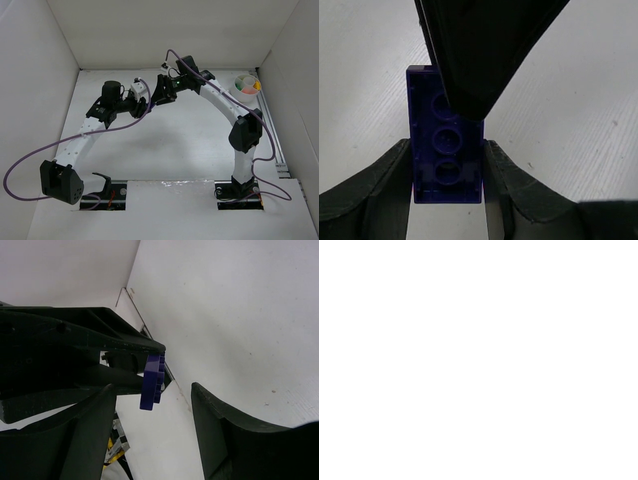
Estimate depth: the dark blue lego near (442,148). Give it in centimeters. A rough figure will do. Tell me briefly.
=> That's 13 cm.
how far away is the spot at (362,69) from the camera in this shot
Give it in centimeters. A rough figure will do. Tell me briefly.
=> Roughly 38 cm from the viewpoint.
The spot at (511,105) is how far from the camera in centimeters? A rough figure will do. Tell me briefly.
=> 39 cm or so.
